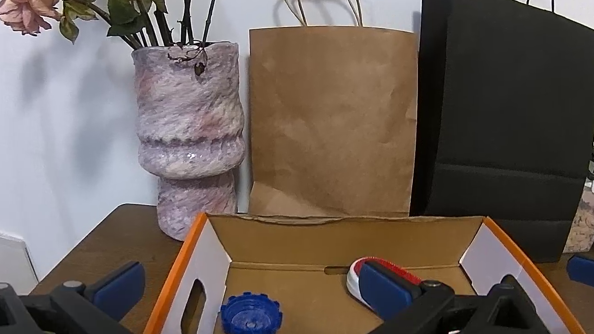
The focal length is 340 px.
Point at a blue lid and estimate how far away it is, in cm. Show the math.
Pixel: (248, 316)
Edges: (220, 315), (282, 315)
Size in the image = 282 - 220 = 62 px
Actual size ~ 5.3 cm
Depth = focal length * actual size / size in the image = 340 * 5.3 / 62 = 29.1 cm
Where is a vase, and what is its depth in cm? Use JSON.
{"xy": [190, 115], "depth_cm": 34.1}
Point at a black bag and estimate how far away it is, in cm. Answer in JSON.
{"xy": [508, 94], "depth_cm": 28.1}
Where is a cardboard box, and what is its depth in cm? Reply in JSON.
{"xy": [298, 261], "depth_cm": 36.0}
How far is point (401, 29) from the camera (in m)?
0.37
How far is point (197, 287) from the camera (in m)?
0.27
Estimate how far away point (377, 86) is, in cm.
35.0
